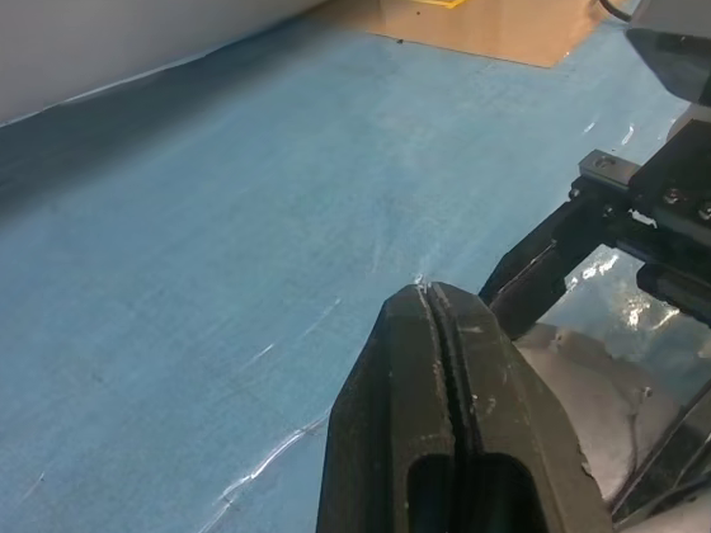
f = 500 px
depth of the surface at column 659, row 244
Maybe 6in.
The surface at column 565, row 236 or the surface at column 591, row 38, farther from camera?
Looks like the surface at column 591, row 38.
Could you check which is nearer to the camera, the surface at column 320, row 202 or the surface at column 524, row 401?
That's the surface at column 524, row 401.
